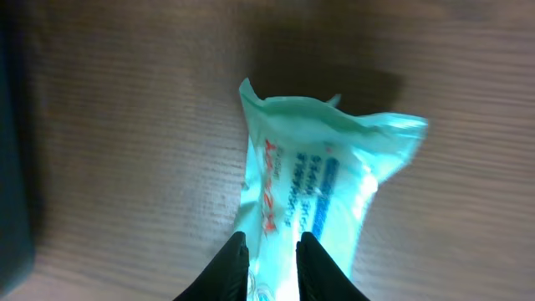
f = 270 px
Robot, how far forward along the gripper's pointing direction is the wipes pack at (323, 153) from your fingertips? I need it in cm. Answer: about 2.5 centimeters
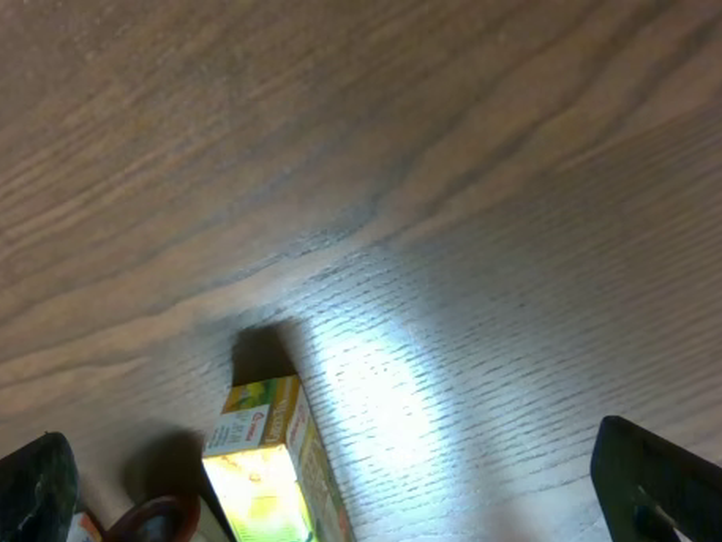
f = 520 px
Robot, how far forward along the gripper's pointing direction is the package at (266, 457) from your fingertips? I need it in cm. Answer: about 9.3 centimeters
